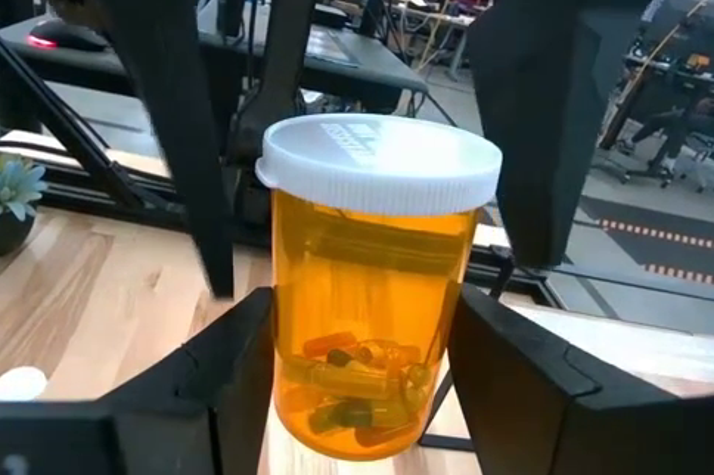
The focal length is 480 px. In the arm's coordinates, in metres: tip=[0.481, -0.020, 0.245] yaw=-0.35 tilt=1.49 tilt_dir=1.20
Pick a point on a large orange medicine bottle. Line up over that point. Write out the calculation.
Large orange medicine bottle: pixel (375, 298)
Where the gripper would land: (357, 307)
Gap right in the picture ≈ -0.002 m
Gap up in the picture ≈ -0.018 m
Picture right, in the arm's axes = (cos(yaw), sin(yaw)) = (cos(-0.35), sin(-0.35)) = (0.939, -0.343)
Picture up, in the arm's axes = (-sin(yaw), cos(yaw)) = (0.343, 0.939)
Move = gap right × picture right + gap up × picture up = -0.002 × (0.939, -0.343) + (-0.018) × (0.343, 0.939) = (-0.008, -0.016) m
New position = tip + move = (0.481, -0.020) + (-0.008, -0.016) = (0.473, -0.036) m
Distance to move = √((-0.008)² + (-0.016)²) = 0.018 m
Already lined up (within 0.02 m)? 0.018 < 0.02, so yes
